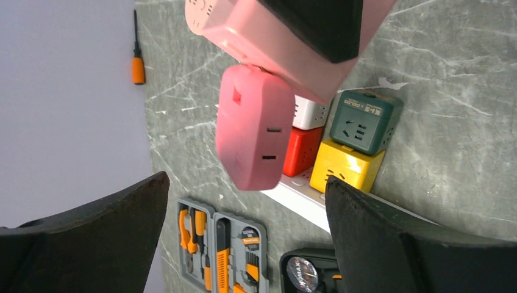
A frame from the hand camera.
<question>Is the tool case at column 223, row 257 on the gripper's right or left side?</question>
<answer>Left</answer>
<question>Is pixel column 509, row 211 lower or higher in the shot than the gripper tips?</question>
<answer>Lower</answer>
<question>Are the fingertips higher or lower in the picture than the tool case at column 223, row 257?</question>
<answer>Higher</answer>
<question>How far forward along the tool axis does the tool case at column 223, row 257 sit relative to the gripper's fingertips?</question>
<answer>7.6 centimeters</answer>
